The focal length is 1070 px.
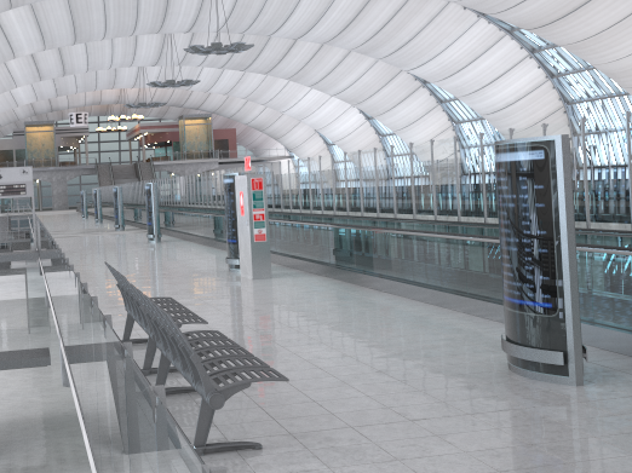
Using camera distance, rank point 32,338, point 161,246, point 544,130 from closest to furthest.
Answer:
point 544,130
point 161,246
point 32,338

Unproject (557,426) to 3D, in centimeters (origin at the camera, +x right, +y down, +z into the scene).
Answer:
(152, 120, 697)

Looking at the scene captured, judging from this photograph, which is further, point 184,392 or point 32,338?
point 32,338

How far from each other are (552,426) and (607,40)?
50.1 metres

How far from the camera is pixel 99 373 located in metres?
5.59

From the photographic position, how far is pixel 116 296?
16809 millimetres

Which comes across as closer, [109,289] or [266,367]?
[266,367]

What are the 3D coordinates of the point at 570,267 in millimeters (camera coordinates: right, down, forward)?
(1895, 229, 8155)

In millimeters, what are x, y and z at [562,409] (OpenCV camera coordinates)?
(1660, 1165, 7448)

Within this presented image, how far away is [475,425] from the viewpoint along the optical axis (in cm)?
711

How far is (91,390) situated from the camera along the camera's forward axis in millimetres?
6523

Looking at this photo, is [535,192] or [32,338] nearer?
[535,192]

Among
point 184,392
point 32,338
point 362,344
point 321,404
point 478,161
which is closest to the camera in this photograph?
point 321,404

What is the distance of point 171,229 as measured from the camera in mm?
37903

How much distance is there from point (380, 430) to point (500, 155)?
2.74m

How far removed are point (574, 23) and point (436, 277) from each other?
4281 centimetres

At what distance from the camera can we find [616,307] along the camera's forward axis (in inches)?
381

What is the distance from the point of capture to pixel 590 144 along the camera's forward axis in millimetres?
12852

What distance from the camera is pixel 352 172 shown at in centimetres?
2189

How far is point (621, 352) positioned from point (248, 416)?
3592mm

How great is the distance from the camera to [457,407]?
25.2 ft

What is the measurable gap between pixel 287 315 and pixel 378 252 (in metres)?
2.93

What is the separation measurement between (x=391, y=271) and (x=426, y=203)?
2.96 meters
